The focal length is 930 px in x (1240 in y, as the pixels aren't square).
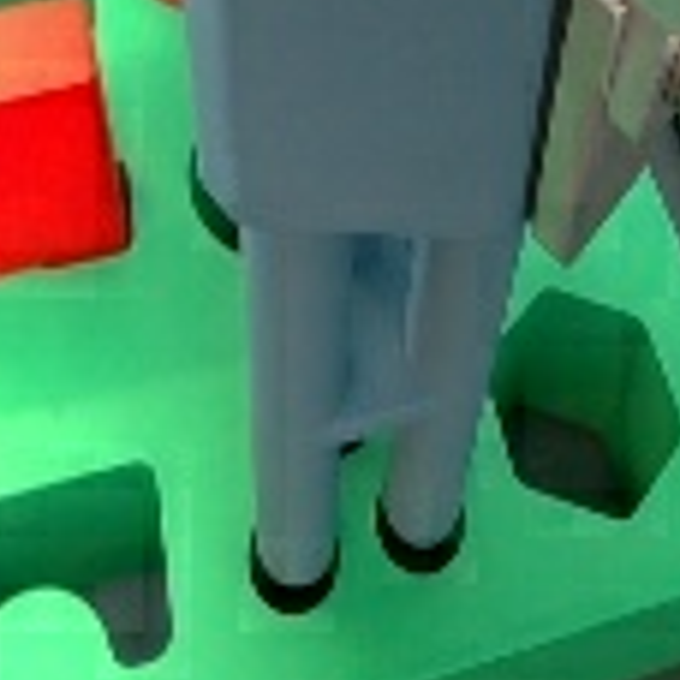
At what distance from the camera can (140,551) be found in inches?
10.44

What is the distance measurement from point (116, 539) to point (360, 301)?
0.333 ft

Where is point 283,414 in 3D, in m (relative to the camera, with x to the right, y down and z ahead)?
(-0.011, 0.010, 0.180)

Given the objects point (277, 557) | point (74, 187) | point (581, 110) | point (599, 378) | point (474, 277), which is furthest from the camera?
point (599, 378)

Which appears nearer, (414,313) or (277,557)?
(414,313)

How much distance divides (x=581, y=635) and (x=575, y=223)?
4.68 inches

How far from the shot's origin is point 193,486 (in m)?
0.24

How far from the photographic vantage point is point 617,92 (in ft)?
0.37

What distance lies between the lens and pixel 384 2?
0.370ft

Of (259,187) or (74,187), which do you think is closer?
(259,187)

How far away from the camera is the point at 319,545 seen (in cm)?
21.2

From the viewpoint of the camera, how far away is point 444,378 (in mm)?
186

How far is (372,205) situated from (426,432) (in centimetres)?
6.8

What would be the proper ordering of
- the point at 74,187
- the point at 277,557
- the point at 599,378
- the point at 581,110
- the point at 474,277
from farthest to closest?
1. the point at 599,378
2. the point at 74,187
3. the point at 277,557
4. the point at 474,277
5. the point at 581,110

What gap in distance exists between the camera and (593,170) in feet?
0.41

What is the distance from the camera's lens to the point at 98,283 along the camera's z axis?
26.2 cm

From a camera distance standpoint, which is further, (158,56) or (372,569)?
(158,56)

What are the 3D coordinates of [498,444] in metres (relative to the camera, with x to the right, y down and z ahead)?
(0.041, 0.020, 0.244)

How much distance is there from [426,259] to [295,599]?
3.22 inches

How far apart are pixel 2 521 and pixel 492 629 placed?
12.3cm

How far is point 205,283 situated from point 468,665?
0.342ft

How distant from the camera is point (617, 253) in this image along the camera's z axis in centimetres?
27.0

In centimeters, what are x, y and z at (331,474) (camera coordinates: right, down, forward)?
(-0.2, 2.1, 20.0)
